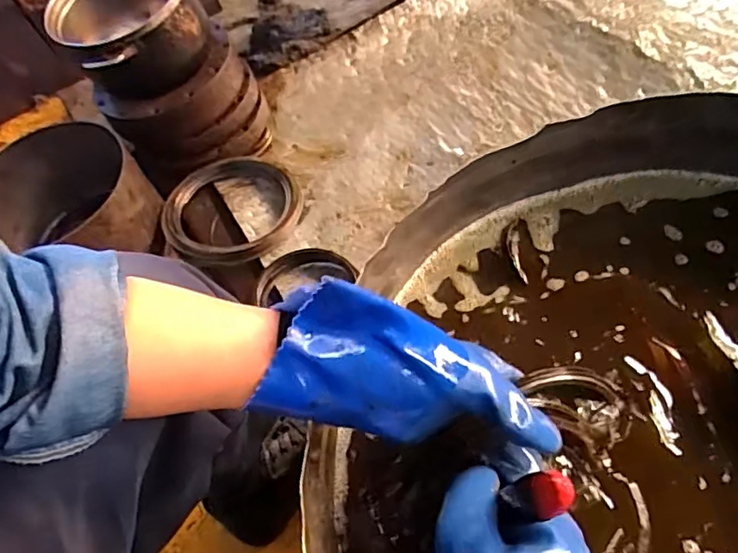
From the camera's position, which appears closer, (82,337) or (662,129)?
(82,337)

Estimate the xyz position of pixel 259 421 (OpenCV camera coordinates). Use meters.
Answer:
(-0.119, 0.160, 0.636)

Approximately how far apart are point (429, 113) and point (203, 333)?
2.786ft

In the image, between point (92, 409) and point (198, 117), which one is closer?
point (92, 409)

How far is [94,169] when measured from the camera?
99.8cm

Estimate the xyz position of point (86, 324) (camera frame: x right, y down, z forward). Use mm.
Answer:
(-142, 24, 299)

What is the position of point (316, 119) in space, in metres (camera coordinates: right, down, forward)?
(-0.092, -0.282, 1.056)

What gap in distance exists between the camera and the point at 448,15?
3.832ft

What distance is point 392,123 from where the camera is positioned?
1048mm

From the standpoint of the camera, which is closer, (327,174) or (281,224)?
(281,224)

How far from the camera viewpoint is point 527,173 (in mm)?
531

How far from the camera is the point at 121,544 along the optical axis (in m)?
0.409

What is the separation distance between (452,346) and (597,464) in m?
0.168

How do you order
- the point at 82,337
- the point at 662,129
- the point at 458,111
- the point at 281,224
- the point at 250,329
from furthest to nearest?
the point at 458,111 → the point at 281,224 → the point at 662,129 → the point at 250,329 → the point at 82,337

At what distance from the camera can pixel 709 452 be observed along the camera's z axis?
0.417 metres

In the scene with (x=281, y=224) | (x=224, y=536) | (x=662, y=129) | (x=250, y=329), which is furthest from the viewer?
(x=281, y=224)

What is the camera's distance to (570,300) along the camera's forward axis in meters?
0.501

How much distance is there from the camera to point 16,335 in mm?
290

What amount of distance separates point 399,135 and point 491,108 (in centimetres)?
19.9

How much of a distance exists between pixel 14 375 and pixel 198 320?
9.2 cm

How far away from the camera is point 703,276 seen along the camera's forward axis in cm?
49.5

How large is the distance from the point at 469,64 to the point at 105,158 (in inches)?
26.44

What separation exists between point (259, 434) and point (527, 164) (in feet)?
1.298
